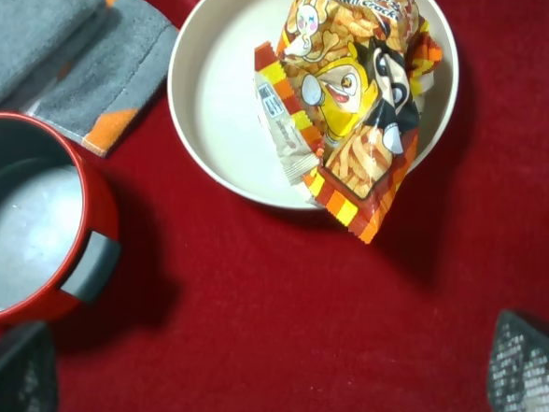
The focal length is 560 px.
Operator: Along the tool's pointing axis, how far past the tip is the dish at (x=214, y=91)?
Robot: 35.4 cm.
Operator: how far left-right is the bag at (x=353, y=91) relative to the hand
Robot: 6.9 cm to the right.
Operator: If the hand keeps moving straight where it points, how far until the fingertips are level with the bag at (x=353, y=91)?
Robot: 29.9 cm.
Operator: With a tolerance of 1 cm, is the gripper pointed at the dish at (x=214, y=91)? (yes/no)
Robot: No.
